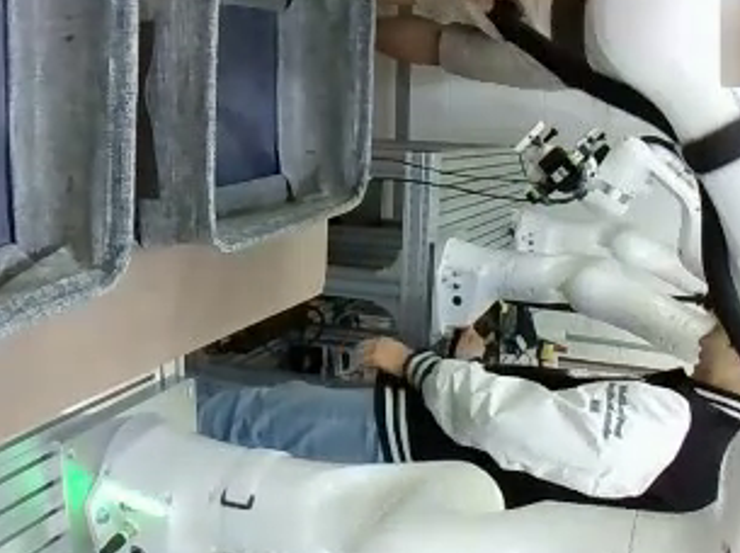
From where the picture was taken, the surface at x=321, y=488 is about 81.0 cm away.
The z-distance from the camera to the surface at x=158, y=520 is 83.0 cm.
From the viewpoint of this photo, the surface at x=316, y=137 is 87.5 cm away.
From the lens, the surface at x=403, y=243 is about 192.6 cm away.
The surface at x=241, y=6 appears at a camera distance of 76.1 cm.
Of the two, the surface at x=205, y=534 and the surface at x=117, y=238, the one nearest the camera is the surface at x=117, y=238.
